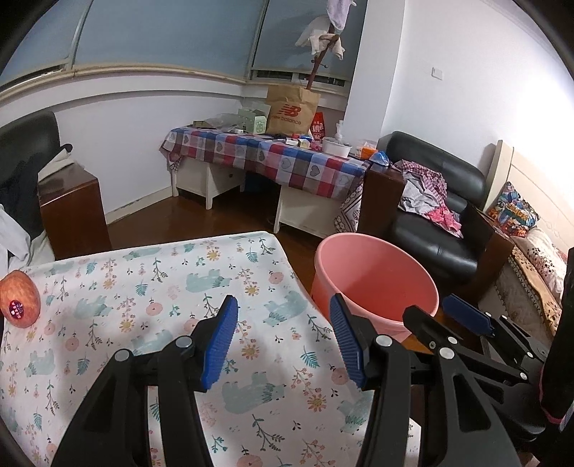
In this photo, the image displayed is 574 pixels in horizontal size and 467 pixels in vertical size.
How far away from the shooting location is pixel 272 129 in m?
1.309

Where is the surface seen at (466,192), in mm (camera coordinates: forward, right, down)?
(1065, 1195, -338)

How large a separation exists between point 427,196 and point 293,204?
78.1 centimetres

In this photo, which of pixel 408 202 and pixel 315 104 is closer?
pixel 408 202

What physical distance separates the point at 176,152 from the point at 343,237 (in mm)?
1376

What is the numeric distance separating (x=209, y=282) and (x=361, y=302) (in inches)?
13.03

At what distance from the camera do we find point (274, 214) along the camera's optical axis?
60.00 inches

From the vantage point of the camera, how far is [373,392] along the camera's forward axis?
0.186 m

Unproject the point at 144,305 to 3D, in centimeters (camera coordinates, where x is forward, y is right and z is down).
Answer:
(23.4, -18.1, 7.9)

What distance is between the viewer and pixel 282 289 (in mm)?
308

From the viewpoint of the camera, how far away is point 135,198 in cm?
123.4

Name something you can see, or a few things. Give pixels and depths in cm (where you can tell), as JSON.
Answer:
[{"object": "paper bag", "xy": [291, 111], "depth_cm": 123.0}, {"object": "bed", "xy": [536, 292]}, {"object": "pink bin", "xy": [377, 280], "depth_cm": 43.3}, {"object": "floral cloth", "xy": [161, 287], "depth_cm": 26.5}, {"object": "black armchair", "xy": [418, 238], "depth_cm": 88.6}, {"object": "checked-cloth table", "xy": [273, 158], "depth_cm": 106.1}]

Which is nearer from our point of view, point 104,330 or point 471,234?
point 104,330

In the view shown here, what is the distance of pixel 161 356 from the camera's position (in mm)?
65

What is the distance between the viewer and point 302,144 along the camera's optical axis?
1.099 metres

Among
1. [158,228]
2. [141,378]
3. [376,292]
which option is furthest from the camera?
[158,228]

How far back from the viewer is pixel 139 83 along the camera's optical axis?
80.0cm

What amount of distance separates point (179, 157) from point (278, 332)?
1.477 meters
